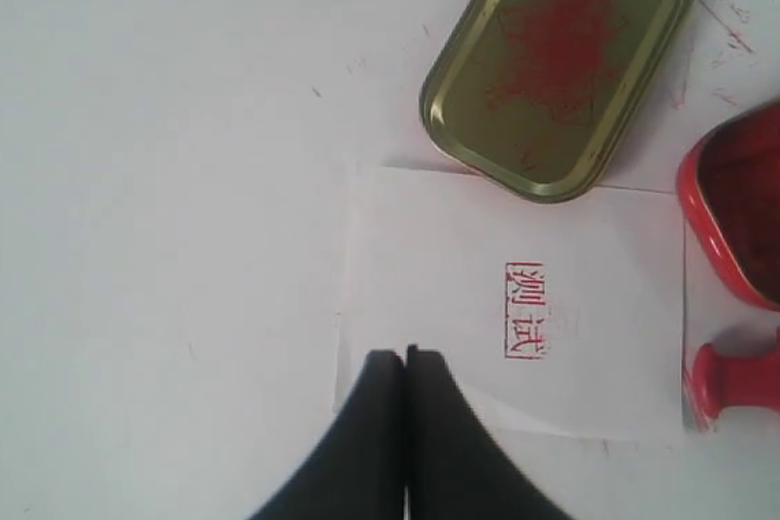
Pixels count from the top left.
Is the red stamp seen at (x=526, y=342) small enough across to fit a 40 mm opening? yes
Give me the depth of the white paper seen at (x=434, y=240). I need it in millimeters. Its depth is about 290 mm.
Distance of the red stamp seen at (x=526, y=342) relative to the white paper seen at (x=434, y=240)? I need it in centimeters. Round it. Roughly 6 cm.
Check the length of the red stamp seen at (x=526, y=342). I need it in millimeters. I'd say 40 mm.
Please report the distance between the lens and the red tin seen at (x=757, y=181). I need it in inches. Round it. Depth: 11 in.
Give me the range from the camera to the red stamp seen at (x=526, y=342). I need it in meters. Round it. About 0.28 m from the camera.
